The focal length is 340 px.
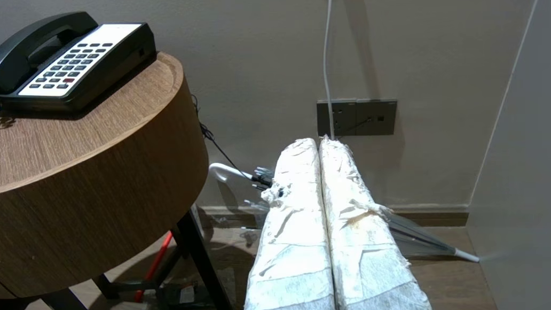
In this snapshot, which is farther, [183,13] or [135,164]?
[183,13]

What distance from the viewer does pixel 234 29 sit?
67.5 cm

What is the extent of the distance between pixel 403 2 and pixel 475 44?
0.161 m

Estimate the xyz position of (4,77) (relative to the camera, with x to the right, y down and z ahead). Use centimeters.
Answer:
(-34.6, -9.8, 45.4)

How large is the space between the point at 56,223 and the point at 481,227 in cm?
83.9

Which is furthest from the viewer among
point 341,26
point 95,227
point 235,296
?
point 235,296

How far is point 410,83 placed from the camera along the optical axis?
69.8cm

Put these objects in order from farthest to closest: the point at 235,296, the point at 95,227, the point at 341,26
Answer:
the point at 235,296
the point at 341,26
the point at 95,227

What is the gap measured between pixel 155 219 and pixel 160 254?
566 millimetres

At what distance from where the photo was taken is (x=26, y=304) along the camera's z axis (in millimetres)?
895

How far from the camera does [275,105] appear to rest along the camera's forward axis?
0.769 meters

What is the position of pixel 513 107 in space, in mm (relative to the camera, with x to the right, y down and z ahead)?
(456, -91, 645)

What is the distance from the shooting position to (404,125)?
0.760 m

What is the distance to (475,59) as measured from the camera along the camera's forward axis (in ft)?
2.135

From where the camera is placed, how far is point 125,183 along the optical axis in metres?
0.389

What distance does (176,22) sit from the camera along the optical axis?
2.230ft

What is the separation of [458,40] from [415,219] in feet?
1.593

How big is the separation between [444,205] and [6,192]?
0.913 meters

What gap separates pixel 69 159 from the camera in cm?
36.5

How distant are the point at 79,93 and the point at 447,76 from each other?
0.636 meters

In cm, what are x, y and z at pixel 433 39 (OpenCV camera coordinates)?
(29.3, -21.3, 63.9)

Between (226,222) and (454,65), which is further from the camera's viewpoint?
(226,222)

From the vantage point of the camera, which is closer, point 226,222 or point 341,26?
point 341,26
